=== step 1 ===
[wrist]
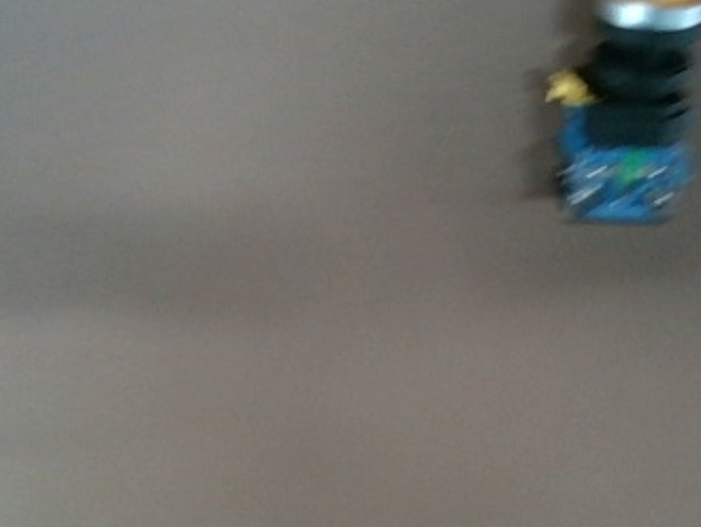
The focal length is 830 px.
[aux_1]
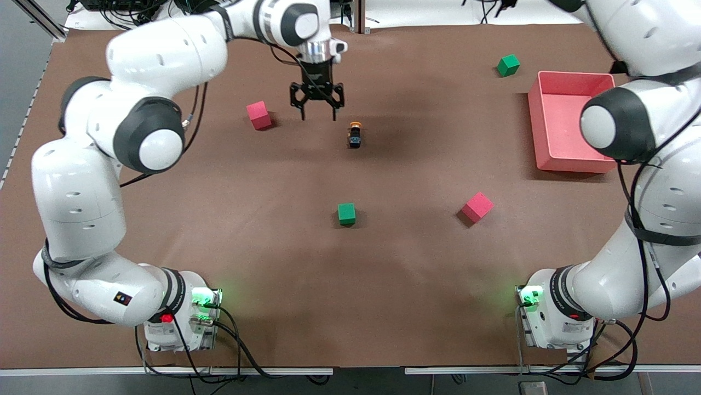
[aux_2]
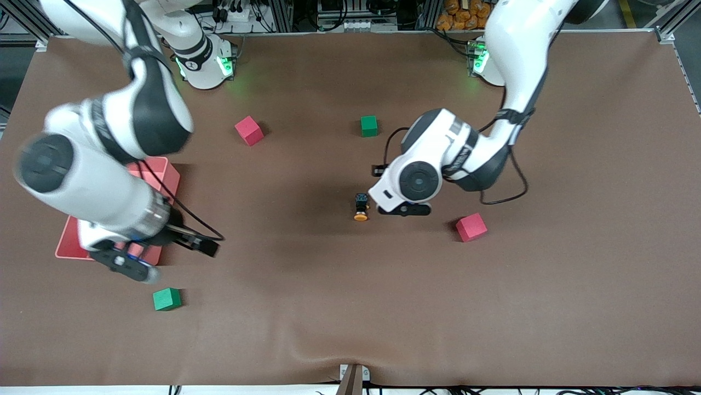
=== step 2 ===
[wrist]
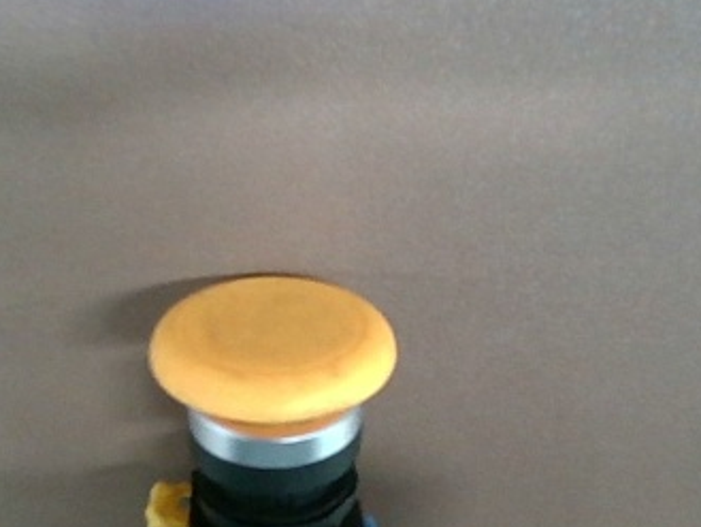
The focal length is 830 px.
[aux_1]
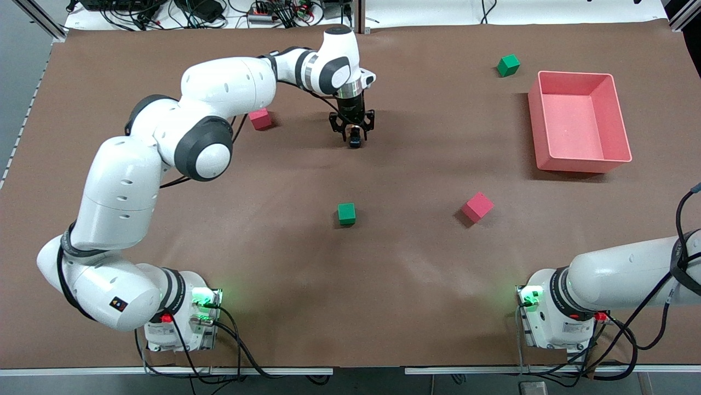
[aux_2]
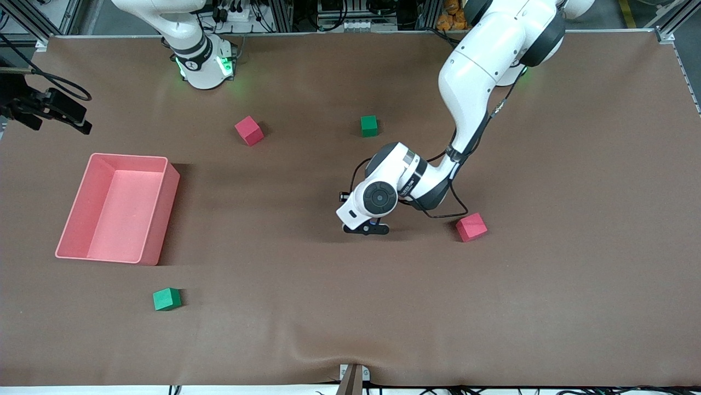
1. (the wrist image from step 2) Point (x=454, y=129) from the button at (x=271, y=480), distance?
6.5 cm
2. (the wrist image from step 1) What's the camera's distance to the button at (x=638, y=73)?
24.5 cm
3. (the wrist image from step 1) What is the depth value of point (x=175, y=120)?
27.9 cm
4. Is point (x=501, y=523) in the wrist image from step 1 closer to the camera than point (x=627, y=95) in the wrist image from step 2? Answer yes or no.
no
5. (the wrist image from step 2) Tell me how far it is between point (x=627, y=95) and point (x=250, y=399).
8.0 cm
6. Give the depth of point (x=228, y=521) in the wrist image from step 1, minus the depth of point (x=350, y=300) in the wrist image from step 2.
23.2 cm
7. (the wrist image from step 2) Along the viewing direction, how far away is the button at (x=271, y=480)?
12.9 cm
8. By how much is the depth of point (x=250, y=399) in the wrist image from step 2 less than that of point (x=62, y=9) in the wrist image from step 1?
14.0 cm
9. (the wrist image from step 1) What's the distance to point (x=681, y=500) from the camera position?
36.3 cm
